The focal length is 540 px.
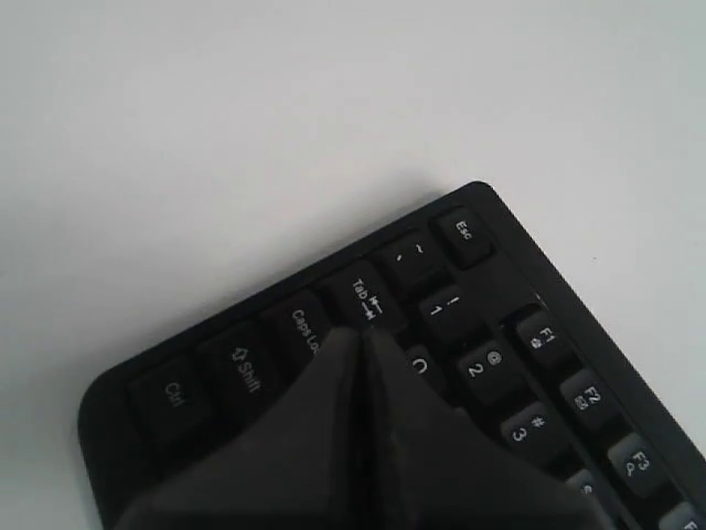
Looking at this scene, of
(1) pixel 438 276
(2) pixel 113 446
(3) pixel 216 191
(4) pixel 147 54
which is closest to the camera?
(2) pixel 113 446

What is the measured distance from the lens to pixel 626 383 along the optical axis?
15.1 centimetres

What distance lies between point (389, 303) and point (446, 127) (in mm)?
87

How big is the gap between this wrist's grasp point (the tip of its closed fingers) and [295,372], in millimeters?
30

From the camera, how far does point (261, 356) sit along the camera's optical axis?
0.146 m

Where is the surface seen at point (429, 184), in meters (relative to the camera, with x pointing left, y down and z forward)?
(-0.028, -0.021, 0.198)

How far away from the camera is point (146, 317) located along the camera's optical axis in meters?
0.165

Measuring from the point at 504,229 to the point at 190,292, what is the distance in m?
0.100

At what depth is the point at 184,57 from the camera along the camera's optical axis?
21.0 centimetres

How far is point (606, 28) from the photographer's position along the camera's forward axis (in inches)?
9.62

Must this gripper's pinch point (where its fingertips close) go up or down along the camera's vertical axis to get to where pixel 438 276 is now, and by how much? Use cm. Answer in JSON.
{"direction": "up", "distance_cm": 2.4}

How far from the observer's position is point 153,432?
0.137m

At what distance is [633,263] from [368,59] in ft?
0.414

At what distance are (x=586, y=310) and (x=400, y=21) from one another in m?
0.143

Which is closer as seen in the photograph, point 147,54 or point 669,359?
point 669,359

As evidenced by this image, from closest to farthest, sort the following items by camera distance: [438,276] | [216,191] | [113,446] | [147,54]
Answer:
1. [113,446]
2. [438,276]
3. [216,191]
4. [147,54]

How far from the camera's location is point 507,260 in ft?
0.544

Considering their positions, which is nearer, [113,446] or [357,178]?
[113,446]

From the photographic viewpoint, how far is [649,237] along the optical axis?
0.652 feet

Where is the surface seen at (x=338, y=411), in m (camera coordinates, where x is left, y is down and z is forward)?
(0.002, 0.025, 0.080)

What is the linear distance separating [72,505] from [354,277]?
95 mm

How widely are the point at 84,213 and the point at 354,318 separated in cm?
9.6

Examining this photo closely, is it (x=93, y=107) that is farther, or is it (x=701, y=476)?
(x=93, y=107)

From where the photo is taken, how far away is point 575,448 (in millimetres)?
142

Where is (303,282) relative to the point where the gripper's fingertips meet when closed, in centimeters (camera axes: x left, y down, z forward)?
(1.6, -2.2, 3.8)

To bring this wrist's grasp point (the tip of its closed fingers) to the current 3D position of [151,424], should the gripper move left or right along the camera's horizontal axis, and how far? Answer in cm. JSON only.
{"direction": "left", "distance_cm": 5.2}

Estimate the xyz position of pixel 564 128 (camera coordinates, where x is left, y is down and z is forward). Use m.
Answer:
(-0.084, -0.045, 0.216)
